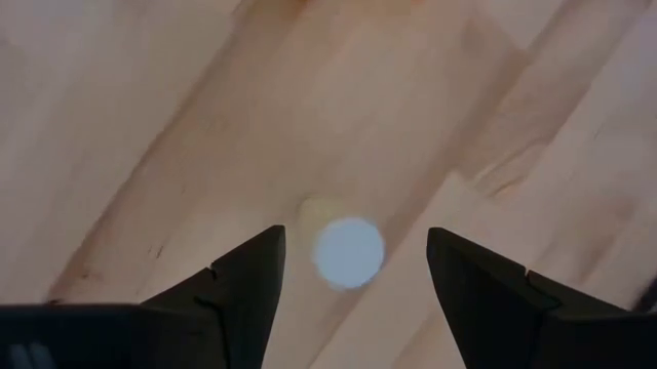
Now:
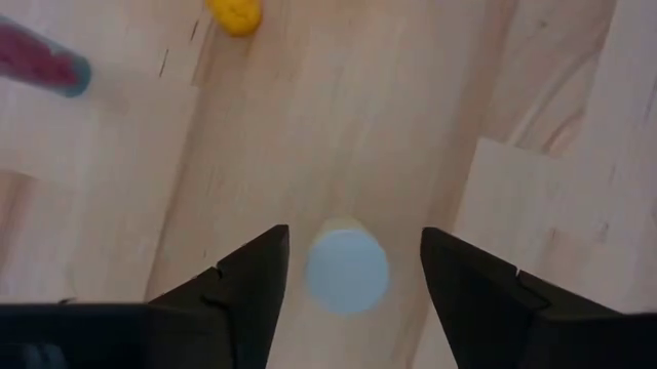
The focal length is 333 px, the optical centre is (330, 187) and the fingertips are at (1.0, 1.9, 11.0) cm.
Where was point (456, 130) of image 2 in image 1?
[438, 158]
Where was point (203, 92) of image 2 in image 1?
[237, 33]
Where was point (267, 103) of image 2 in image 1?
[295, 69]
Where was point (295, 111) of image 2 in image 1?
[317, 87]
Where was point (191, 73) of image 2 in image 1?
[235, 4]
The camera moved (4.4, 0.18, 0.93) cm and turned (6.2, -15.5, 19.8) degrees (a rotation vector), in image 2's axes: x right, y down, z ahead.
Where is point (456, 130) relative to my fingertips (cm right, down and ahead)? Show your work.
In image 1: (438, 158)
Lens distortion: small
Without the rotation = (438, 158) rotated by (-6.2, 15.5, -19.8) degrees = (534, 136)
Disparity in x = 534 - 456 = 78 px
Pixels from centre = 534 - 330 = 204 px
Depth = (focal length * move right - pixels from centre * move ahead) / disparity = (333 * 4.4 - 204 * 0.93) / 78 = (1465.2 - 189.72) / 78 = 1275.48 / 78 = 16.4 cm
Right of the camera = (x - centre x) * depth / focal length = (456 - 330) * 16.4 / 333 = 6.2 cm
Down from the camera = (y - centre y) * depth / focal length = (130 - 187) * 16.4 / 333 = -2.8 cm
From the fingertips = (right, down, depth) - fingertips = (6.2, -2.8, 16.4) - (1.0, 1.9, 11.0) = (5.2, -4.7, 5.4) cm
Would closing now pinch that exact spot? no
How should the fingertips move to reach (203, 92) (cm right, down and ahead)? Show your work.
In image 1: (237, 33)
Lens distortion: small
Without the rotation = (237, 33) rotated by (-6.2, 15.5, -19.8) degrees = (293, 103)
Disparity in x = 293 - 203 = 90 px
Pixels from centre = 293 - 330 = -37 px
Depth = (focal length * move right - pixels from centre * move ahead) / disparity = (333 * 4.4 - (-37) * 0.93) / 90 = (1465.2 - (-34.41)) / 90 = 1499.61 / 90 = 16.7 cm
Right of the camera = (x - centre x) * depth / focal length = (203 - 330) * 16.7 / 333 = -6.4 cm
Down from the camera = (y - centre y) * depth / focal length = (92 - 187) * 16.7 / 333 = -4.8 cm
From the fingertips = (right, down, depth) - fingertips = (-6.4, -4.8, 16.7) - (1.0, 1.9, 11.0) = (-7.4, -6.7, 5.7) cm
Would closing now pinch that exact spot? no
